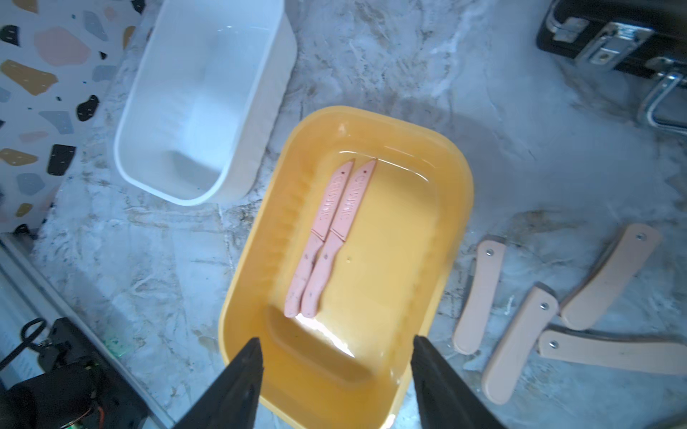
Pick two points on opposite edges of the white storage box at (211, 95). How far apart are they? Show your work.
Physical size ≈ 16.7 cm
Endpoints: (138, 70), (276, 118)
Size in the image = sqrt((276 - 138)^2 + (118 - 70)^2) = 146 px
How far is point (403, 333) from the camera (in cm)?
22.3
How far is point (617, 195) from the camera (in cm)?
20.8
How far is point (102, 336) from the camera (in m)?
0.34
